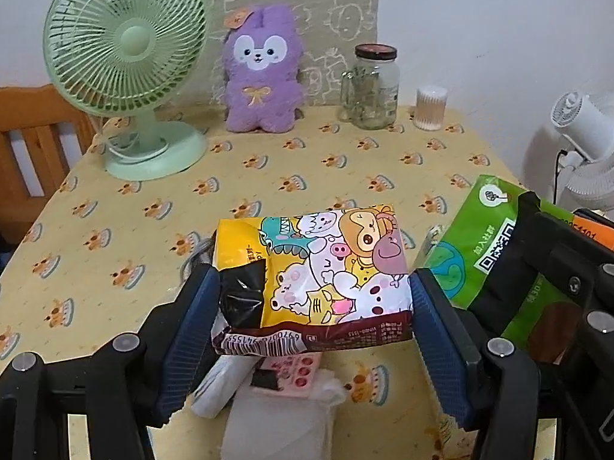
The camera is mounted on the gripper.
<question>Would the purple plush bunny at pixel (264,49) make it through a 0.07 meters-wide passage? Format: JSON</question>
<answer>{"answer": false}</answer>
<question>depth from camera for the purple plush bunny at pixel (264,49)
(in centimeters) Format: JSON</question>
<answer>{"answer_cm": 58.7}</answer>
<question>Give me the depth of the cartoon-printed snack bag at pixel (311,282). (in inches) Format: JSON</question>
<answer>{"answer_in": 4.7}</answer>
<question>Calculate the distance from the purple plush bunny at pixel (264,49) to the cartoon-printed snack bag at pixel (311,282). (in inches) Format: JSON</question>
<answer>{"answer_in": 21.0}</answer>
